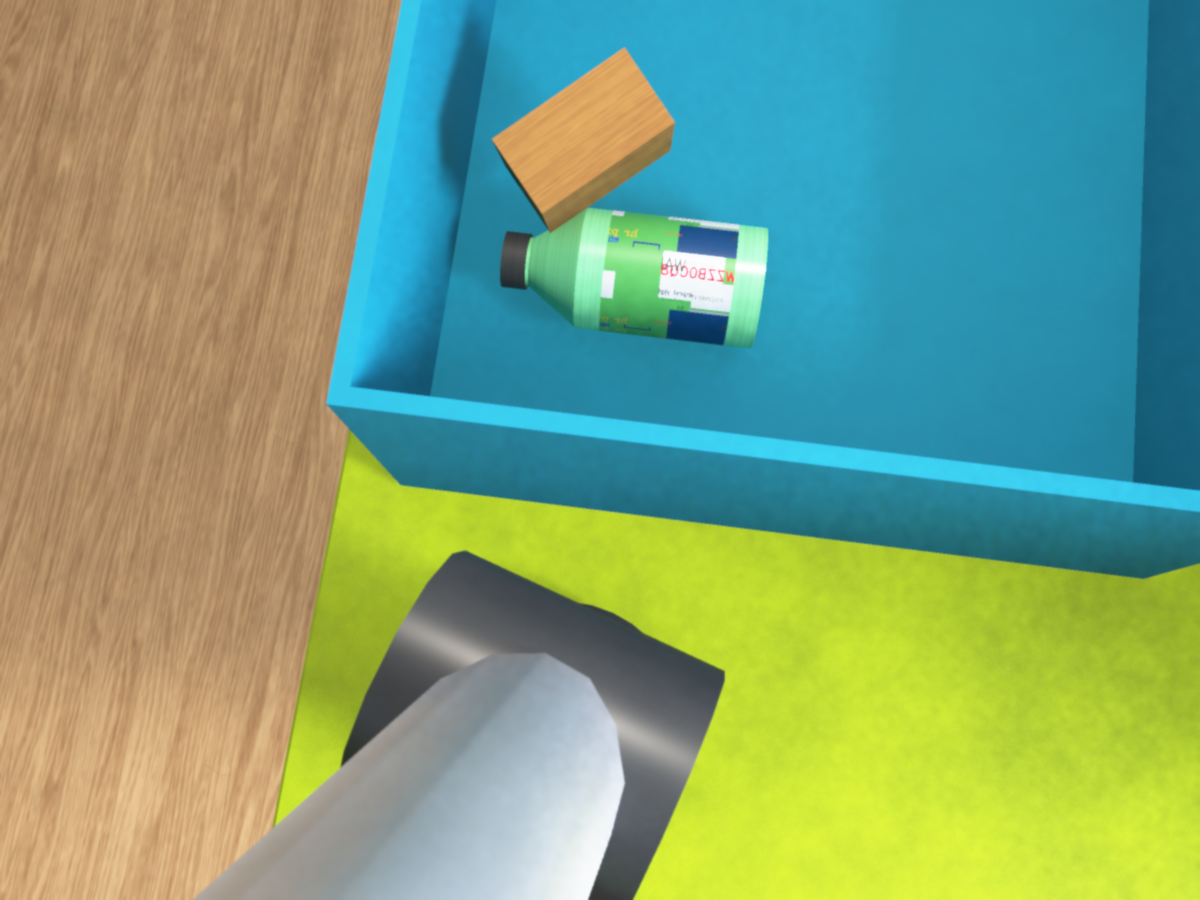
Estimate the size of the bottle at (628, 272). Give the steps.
Actual size: about 13.7 cm
Edges: (501, 258), (762, 288)
Apparent size = sqrt((762 - 501)^2 + (288 - 258)^2) = 263 px
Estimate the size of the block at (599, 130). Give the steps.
Actual size: about 7.8 cm
Edges: (519, 186), (655, 93)
Apparent size = sqrt((655 - 519)^2 + (186 - 93)^2) = 165 px
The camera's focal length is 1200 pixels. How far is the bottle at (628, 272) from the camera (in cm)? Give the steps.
Depth = focal length * actual size / apparent size = 1200 * 13.7 / 263 = 62.5 cm
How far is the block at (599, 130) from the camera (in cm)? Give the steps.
Depth = focal length * actual size / apparent size = 1200 * 7.8 / 165 = 56.7 cm
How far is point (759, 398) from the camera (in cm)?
65.8
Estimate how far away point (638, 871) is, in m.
0.38
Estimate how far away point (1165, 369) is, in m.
0.62
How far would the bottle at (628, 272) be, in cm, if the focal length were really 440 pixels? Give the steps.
Depth = focal length * actual size / apparent size = 440 * 13.7 / 263 = 22.9 cm
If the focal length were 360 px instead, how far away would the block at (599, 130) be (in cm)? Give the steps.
Depth = focal length * actual size / apparent size = 360 * 7.8 / 165 = 17.0 cm
